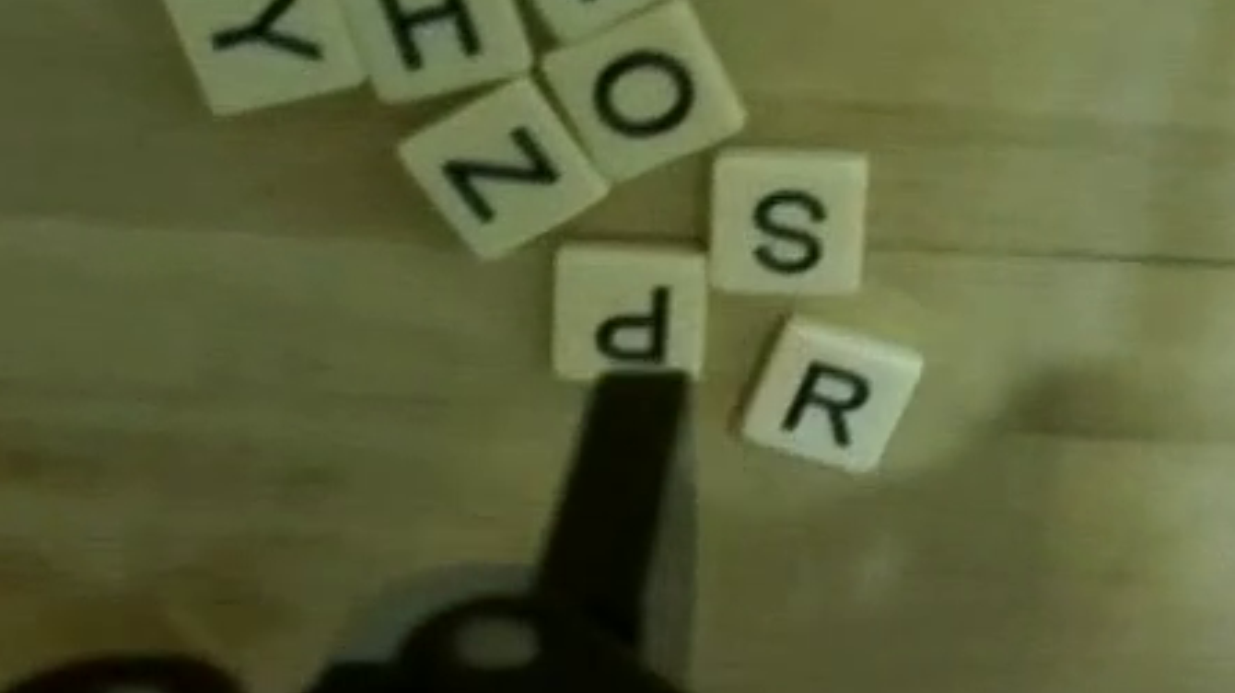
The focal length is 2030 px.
What is the depth value of the letter tile at (645, 89)? Answer: ~0.236 m
Jaw opening for the letter tile at (645, 89)? Answer: ~0.020 m
